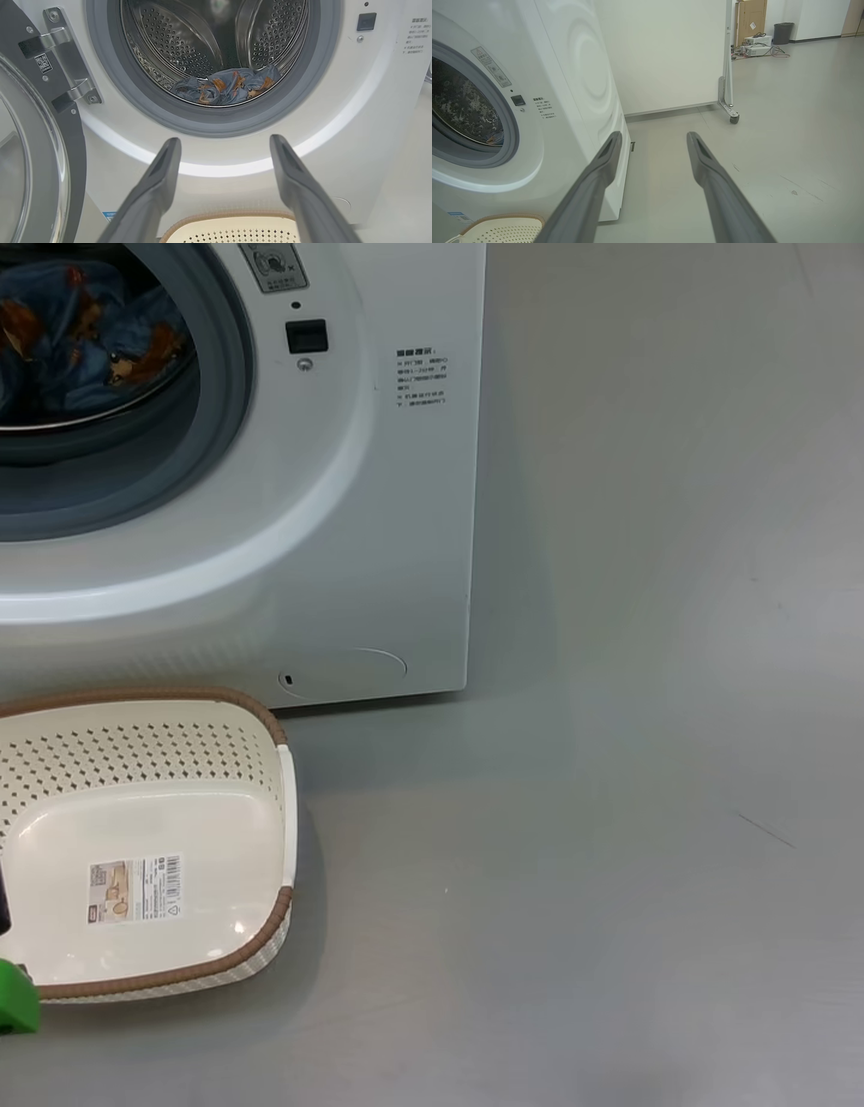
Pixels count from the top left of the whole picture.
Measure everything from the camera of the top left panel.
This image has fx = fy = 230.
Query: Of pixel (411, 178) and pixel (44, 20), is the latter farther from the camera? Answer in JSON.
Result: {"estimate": false}
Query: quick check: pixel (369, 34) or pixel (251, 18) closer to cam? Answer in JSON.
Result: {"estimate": "pixel (369, 34)"}
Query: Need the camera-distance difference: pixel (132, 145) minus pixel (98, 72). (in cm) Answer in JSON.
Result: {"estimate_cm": 8.6}
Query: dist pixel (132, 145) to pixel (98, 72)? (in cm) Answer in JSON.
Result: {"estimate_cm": 14.5}
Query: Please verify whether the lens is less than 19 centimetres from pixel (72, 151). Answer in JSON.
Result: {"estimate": false}
